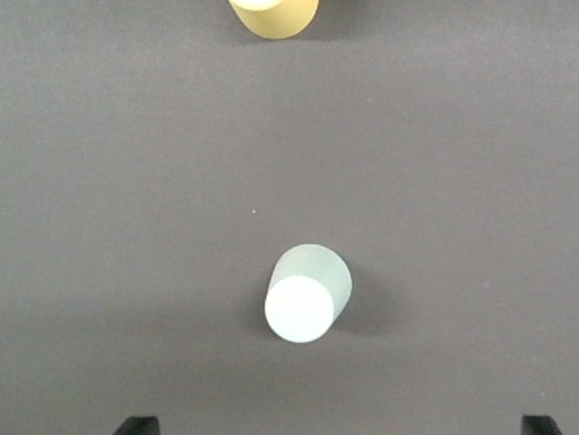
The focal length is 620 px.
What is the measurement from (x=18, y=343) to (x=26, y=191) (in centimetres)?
15.3

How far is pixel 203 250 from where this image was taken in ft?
1.95

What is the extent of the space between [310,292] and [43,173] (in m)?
0.29

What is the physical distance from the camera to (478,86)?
52.9 centimetres

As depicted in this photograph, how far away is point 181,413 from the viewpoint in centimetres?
62.4

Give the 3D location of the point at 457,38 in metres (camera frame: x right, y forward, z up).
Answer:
(0.148, 0.526, 0.157)

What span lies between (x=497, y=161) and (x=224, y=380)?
0.34 m

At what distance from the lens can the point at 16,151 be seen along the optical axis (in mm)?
609

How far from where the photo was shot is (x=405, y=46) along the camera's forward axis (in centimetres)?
53.5

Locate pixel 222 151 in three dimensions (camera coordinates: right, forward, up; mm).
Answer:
(-59, 577, 60)

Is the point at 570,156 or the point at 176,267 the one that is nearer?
the point at 570,156

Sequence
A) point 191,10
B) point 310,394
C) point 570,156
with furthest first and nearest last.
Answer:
point 310,394
point 191,10
point 570,156

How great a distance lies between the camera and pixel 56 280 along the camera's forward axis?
0.62m

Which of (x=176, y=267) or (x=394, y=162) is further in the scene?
(x=176, y=267)

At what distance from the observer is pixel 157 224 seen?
59.8cm

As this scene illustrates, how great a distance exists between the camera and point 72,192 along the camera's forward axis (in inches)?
23.88

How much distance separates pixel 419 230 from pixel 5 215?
393mm

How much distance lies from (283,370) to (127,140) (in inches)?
10.30

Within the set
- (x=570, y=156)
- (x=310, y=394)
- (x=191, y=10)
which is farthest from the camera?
(x=310, y=394)

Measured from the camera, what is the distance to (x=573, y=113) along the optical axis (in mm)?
518

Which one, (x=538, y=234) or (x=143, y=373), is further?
(x=143, y=373)

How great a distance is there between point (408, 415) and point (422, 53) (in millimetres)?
342

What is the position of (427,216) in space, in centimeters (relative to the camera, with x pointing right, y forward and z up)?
(12.7, 55.4, 0.1)
